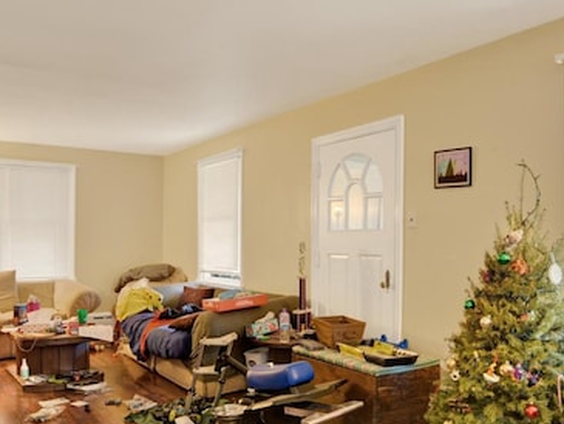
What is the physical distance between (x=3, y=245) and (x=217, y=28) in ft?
16.5

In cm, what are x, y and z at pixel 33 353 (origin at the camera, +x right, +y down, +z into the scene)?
(-223, 128, 487)

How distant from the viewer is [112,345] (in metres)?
6.34

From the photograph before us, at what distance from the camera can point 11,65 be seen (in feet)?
13.1

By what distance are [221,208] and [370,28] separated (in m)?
3.61

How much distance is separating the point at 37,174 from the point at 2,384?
125 inches

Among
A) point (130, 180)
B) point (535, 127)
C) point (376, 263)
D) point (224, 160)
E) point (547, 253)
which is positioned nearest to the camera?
point (547, 253)

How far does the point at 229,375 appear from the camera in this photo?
423 cm

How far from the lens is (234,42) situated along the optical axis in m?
3.41

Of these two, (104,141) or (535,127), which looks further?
(104,141)

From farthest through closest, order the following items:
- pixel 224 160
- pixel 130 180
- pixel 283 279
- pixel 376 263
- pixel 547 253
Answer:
1. pixel 130 180
2. pixel 224 160
3. pixel 283 279
4. pixel 376 263
5. pixel 547 253

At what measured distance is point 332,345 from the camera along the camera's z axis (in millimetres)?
3726

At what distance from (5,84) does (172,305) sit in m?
2.76

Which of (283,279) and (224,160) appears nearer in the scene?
(283,279)

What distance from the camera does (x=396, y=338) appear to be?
3.80 metres

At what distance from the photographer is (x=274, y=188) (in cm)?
532

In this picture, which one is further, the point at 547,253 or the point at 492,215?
the point at 492,215

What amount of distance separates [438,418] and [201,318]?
7.09 ft

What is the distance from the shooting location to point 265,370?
319 centimetres

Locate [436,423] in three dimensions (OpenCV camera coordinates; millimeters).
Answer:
(781, 1065, 2557)

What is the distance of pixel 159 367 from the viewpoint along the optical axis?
4.93 metres

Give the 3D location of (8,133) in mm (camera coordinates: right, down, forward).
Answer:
(-3164, -892, 6468)

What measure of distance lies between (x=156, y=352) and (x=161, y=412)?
0.84 m
